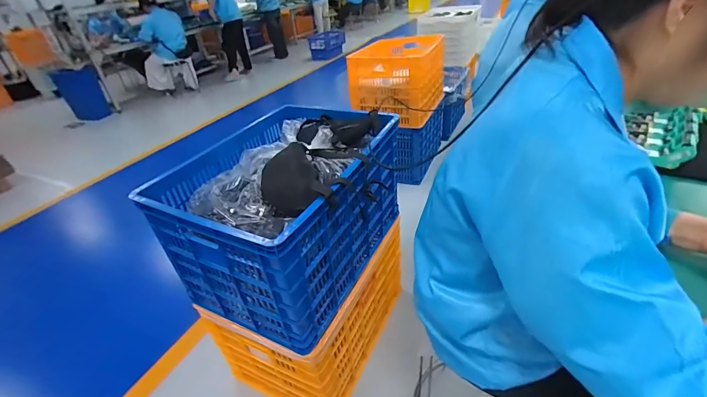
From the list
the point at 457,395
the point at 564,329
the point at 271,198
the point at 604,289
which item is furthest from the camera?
the point at 457,395

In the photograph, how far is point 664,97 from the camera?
42.9 cm

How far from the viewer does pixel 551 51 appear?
1.530 feet

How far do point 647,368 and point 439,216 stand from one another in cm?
30.7

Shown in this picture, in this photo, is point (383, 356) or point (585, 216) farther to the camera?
point (383, 356)

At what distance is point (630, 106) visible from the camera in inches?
41.87

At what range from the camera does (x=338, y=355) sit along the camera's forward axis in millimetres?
1025

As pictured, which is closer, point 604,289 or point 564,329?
point 604,289

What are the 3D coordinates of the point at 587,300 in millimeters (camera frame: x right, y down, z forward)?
(267, 117, 391)

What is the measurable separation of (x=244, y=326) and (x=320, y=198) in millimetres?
484

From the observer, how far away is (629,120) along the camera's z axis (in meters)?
1.012

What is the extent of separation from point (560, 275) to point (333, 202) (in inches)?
19.90

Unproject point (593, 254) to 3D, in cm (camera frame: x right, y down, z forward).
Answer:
(26.4, 6.2, 37.7)

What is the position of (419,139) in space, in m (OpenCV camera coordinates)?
(0.386, -0.342, 1.997)

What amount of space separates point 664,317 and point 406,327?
84.6cm

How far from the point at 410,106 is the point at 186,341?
1520 mm

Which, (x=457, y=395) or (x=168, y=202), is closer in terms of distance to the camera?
(x=168, y=202)

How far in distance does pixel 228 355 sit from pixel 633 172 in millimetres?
1324

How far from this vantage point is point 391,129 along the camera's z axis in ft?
3.480

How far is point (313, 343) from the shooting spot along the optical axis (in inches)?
35.04

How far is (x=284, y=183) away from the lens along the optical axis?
2.732 ft

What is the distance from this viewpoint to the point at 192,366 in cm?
125.2

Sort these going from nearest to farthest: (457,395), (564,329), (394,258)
(564,329) → (457,395) → (394,258)
